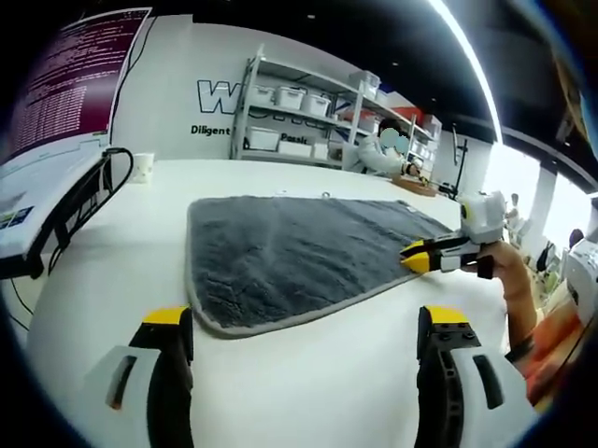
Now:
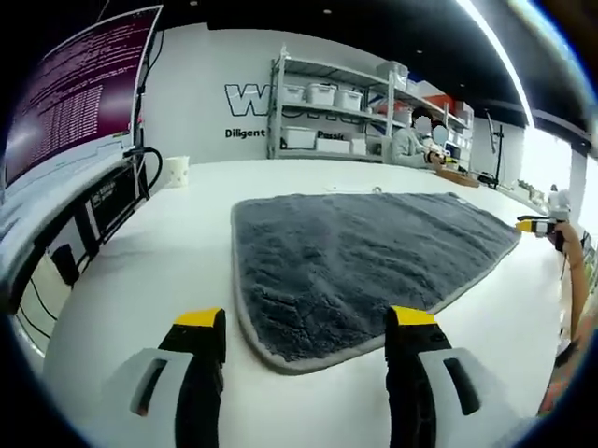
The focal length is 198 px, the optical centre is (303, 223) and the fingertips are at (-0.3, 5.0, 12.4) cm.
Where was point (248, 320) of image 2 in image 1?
[194, 296]
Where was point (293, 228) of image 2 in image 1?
[240, 225]
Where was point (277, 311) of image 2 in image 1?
[217, 289]
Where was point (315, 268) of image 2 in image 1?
[250, 258]
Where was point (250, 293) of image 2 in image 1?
[198, 276]
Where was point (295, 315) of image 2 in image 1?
[231, 292]
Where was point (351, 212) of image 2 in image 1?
[293, 214]
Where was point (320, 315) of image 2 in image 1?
[251, 294]
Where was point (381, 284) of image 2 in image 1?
[307, 275]
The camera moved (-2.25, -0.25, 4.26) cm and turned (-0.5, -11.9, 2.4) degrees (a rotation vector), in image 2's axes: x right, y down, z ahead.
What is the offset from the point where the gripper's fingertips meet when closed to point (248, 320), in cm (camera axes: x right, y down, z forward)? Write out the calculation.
Same point in image 1: (194, 296)
Lens distortion: too large to triangulate
Estimated depth ≈ 13.0 cm
Right of the camera ≈ -4.1 cm
Down from the camera ≈ 7.2 cm
Offset = (right, down, depth) - fingertips = (-4.1, 7.2, 13.0) - (-0.3, 5.0, 12.4) = (-3.8, 2.2, 0.6) cm
Would the fingertips close on that exact spot? no
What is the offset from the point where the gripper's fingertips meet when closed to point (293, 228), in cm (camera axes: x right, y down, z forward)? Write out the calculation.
Same point in image 1: (240, 225)
Lens distortion: too large to triangulate
Estimated depth ≈ 27.1 cm
Right of the camera = (x - centre x) * depth / focal length = (293 - 303) * 27.1 / 198 = -1.4 cm
Down from the camera = (y - centre y) * depth / focal length = (228 - 223) * 27.1 / 198 = 0.7 cm
Offset = (right, down, depth) - fingertips = (-1.4, 0.7, 27.1) - (-0.3, 5.0, 12.4) = (-1.1, -4.3, 14.7) cm
Would the fingertips close on that exact spot? no
